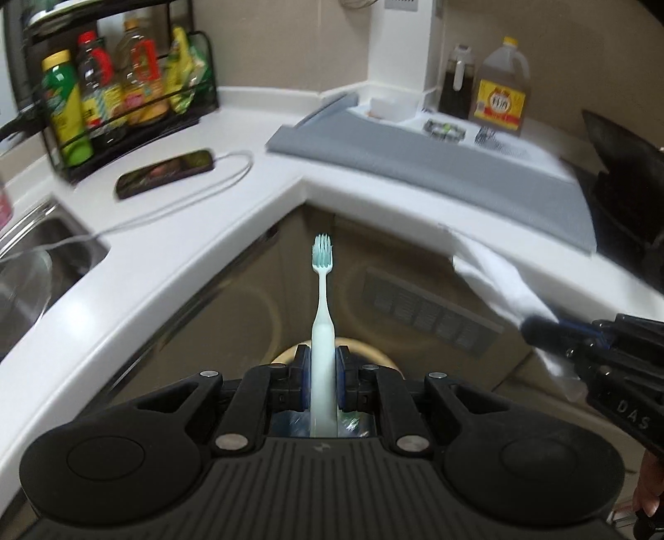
The distance between the lens and the dark bottle at x=455, y=83 is 57.3 cm.
The distance between the lens and the oil jug at x=500, y=96 is 53.9 cm.
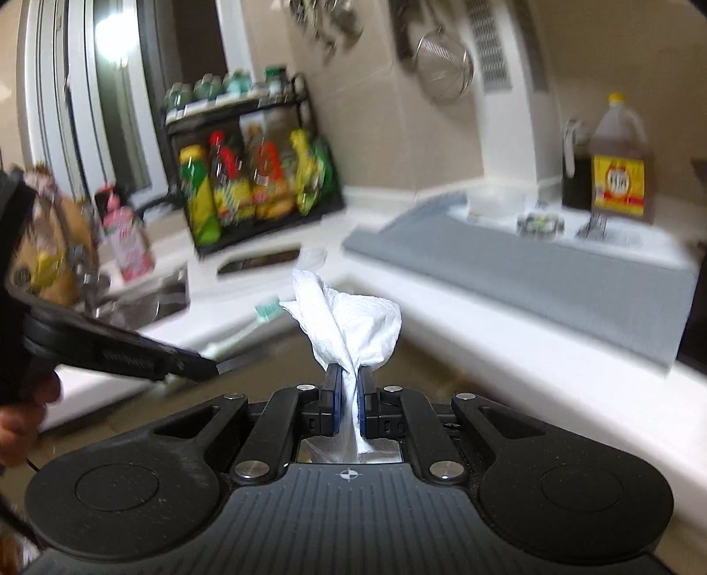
The distance between the lens and the crumpled white tissue at x=348, y=309 is 17.8 cm.
The distance between the lens and the point at x=376, y=51 is 53.5 cm.
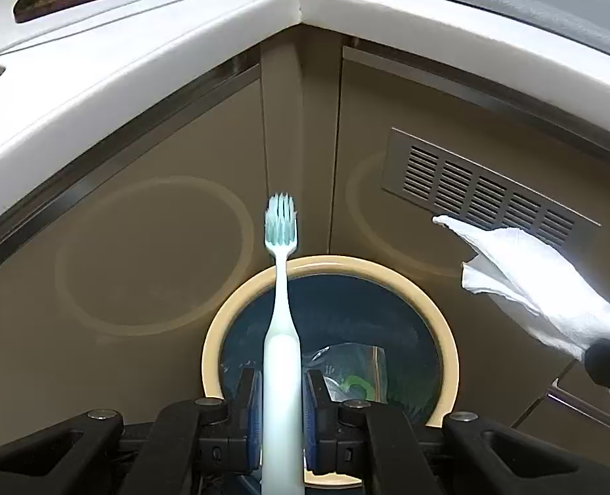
The distance between the lens and the point at x=29, y=237 is 29.3 cm.
The distance between the lens and the point at x=222, y=149 is 44.0 cm.
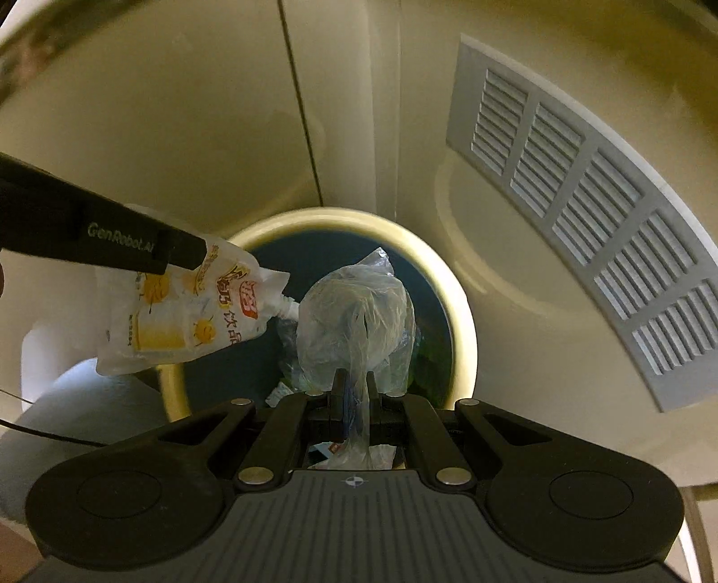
The distance between the lens and the round trash bin at x=462, y=305 is 28.1 cm.
The distance between the lens and the point at x=124, y=122 is 17.8 cm.
